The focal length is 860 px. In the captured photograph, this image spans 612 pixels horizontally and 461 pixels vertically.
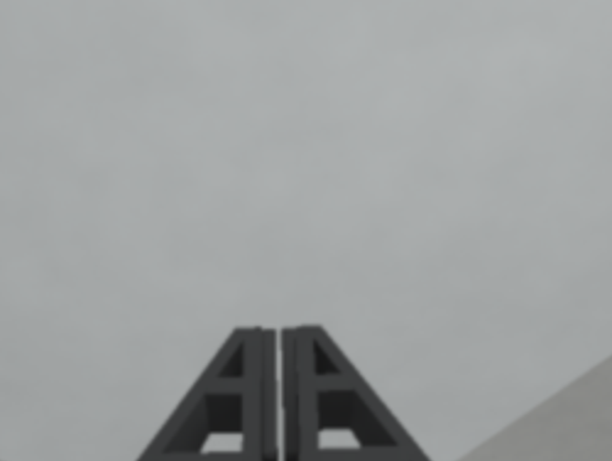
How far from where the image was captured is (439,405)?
0.683 meters

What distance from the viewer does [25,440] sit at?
0.671m

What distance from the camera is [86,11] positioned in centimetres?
42.6

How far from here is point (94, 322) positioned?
58.5 cm

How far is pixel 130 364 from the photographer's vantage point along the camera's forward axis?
2.029 feet
